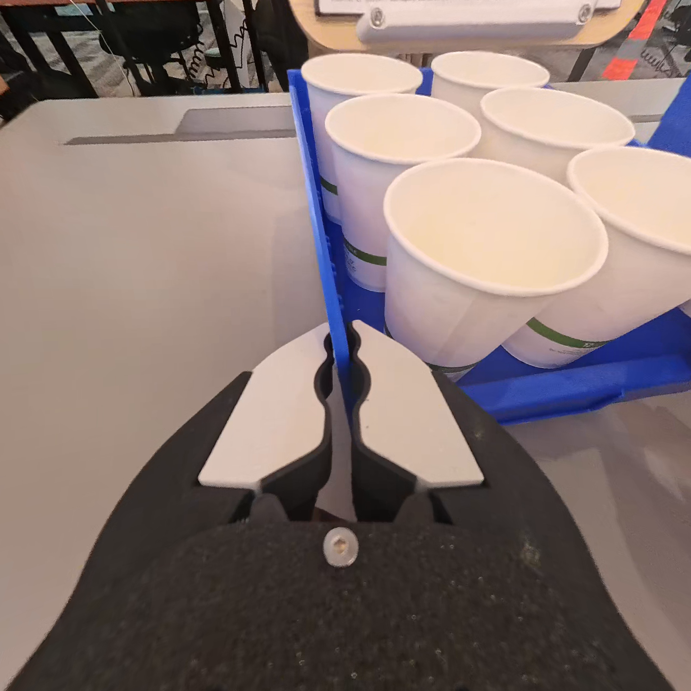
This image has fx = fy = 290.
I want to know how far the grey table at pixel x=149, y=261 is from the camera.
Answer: about 28.1 centimeters
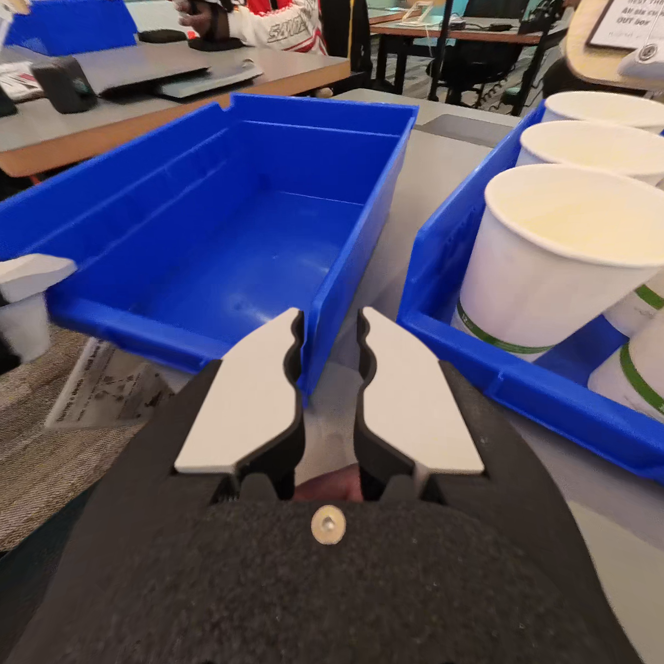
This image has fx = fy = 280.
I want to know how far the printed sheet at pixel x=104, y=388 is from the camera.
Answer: about 48.7 centimeters
